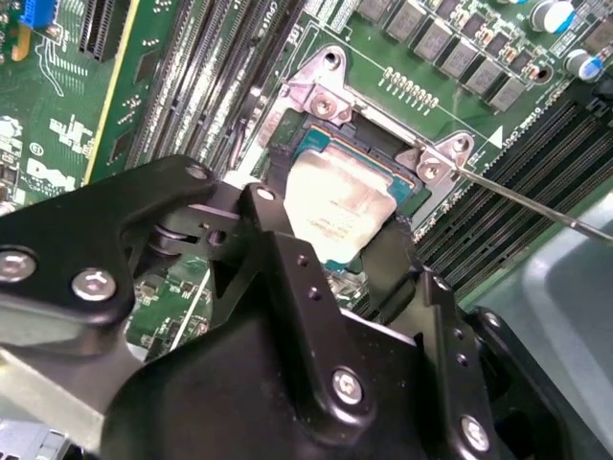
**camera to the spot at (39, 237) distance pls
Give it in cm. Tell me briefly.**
6.3 cm, roughly.

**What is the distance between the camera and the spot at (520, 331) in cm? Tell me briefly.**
15.7 cm, roughly.

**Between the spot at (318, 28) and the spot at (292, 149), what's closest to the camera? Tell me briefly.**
It looks like the spot at (318, 28) is nearer.

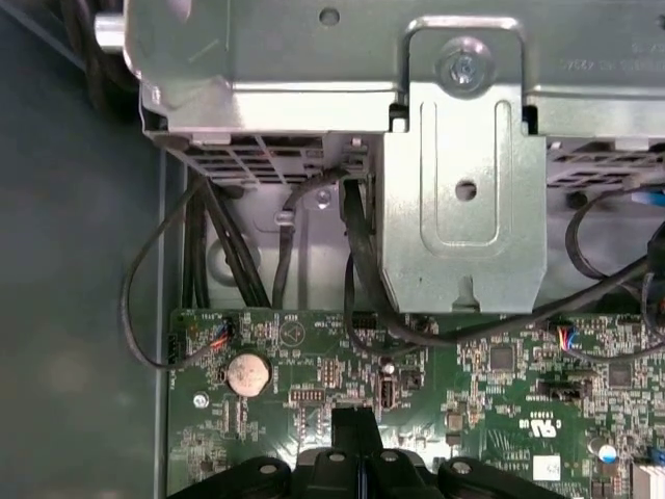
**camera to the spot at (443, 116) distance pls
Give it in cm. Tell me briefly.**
12.1 cm, roughly.

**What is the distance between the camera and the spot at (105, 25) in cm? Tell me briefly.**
10.4 cm, roughly.

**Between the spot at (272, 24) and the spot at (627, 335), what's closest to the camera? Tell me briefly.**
It looks like the spot at (272, 24) is nearer.

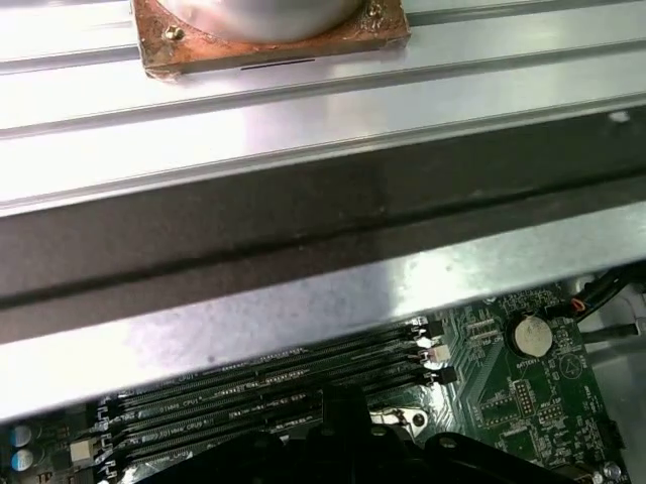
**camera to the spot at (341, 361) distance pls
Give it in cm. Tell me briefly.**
18.4 cm, roughly.

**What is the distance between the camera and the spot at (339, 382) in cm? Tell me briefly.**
18.2 cm, roughly.

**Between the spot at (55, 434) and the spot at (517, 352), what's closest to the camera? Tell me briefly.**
It looks like the spot at (55, 434) is nearer.

